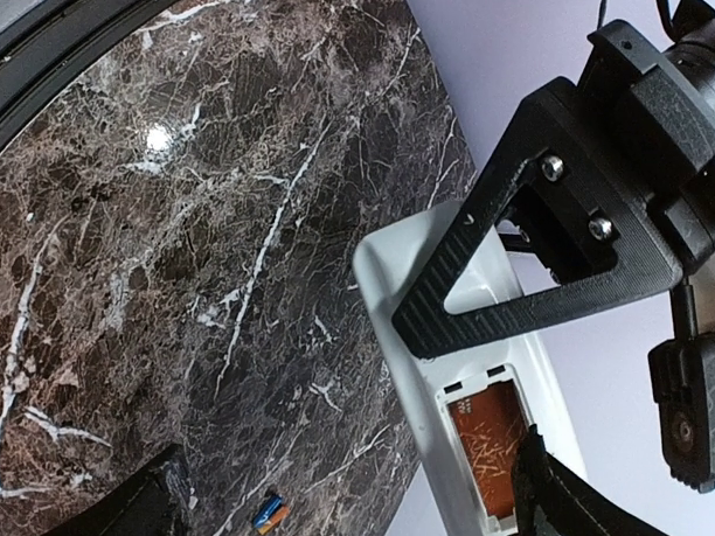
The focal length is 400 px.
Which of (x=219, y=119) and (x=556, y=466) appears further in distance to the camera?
(x=219, y=119)

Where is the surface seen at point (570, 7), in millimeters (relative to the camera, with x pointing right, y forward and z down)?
(291, 411, -353)

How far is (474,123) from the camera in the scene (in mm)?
657

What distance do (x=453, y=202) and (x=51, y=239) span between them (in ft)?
0.76

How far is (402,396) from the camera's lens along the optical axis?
0.12 meters

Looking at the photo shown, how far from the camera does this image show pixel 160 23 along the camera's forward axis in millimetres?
230

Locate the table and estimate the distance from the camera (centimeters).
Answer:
(139, 278), 24.9 centimeters

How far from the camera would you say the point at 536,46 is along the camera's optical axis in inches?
19.05

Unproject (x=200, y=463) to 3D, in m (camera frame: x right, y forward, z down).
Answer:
(-0.134, 0.297, 0.167)

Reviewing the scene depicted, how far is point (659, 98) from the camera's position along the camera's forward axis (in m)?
0.07

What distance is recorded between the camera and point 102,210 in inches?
8.76

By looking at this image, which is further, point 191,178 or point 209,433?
point 209,433

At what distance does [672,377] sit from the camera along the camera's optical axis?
102mm

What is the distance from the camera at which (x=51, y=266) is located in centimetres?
19.8

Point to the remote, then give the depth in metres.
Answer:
(487, 436), 0.111 metres

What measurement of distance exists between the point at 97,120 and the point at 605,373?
2.588 ft

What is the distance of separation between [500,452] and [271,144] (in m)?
0.30

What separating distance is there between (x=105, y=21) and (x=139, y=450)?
31.0 cm

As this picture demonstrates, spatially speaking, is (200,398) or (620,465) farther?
(620,465)
